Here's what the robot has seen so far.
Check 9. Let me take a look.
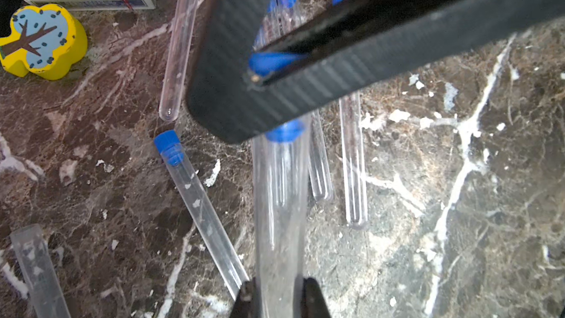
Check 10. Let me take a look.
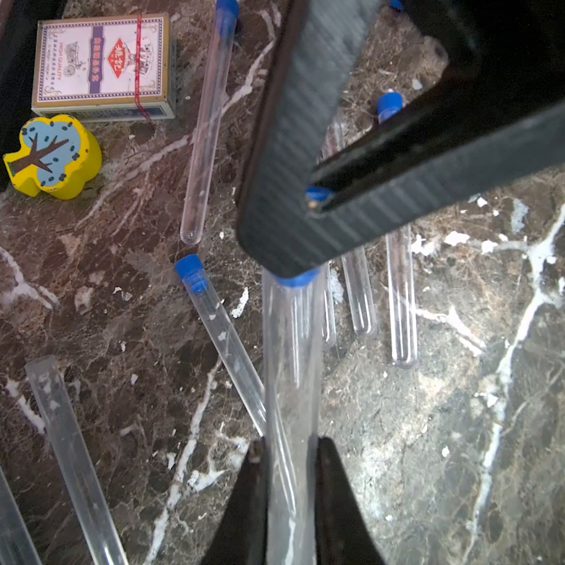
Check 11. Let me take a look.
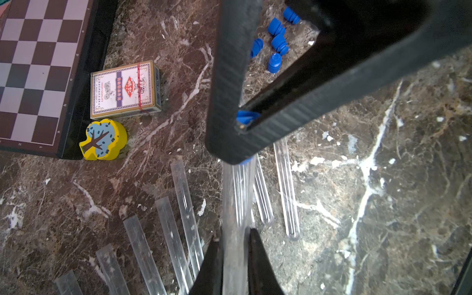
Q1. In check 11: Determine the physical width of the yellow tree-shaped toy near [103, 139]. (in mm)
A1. 51mm

